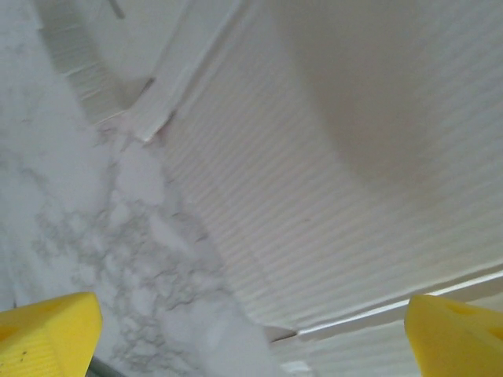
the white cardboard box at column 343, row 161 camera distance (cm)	11.7
